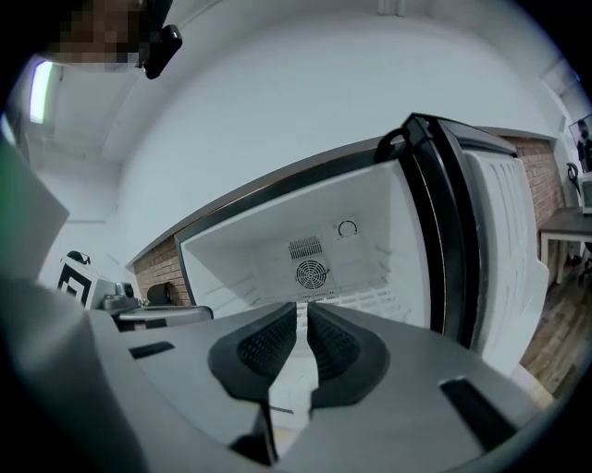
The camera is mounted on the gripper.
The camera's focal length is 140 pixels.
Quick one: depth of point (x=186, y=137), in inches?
Depth: 25.4 inches.
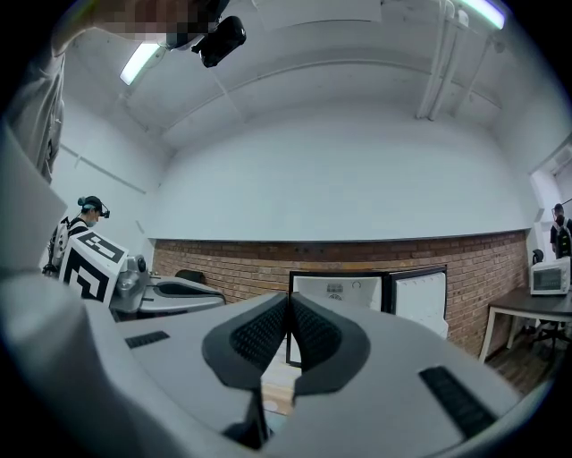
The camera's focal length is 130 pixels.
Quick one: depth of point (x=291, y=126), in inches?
Depth: 49.7 inches.
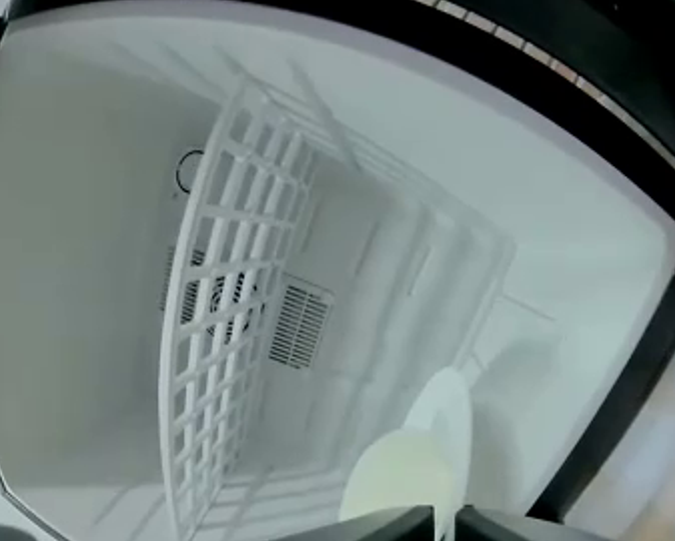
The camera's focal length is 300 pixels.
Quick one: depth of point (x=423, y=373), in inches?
Depth: 12.4 inches.
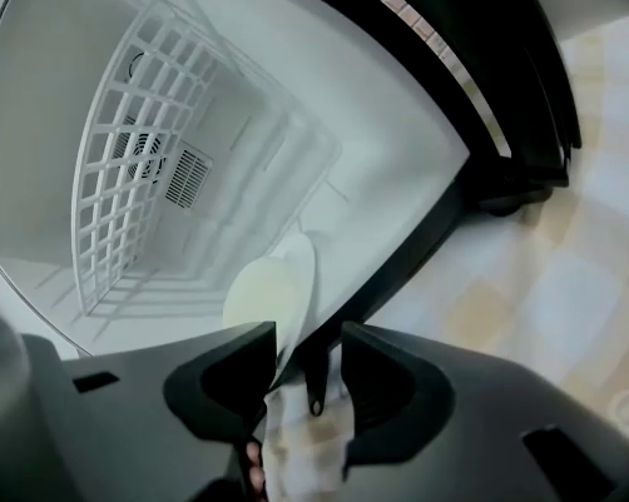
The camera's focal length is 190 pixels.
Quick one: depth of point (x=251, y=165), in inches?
Depth: 10.0 inches.
